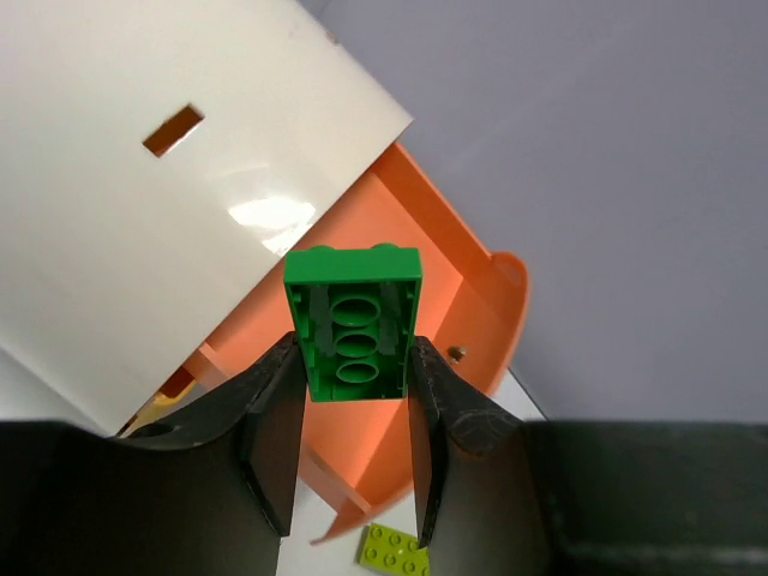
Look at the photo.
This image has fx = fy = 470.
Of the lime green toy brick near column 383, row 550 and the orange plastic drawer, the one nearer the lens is the orange plastic drawer.
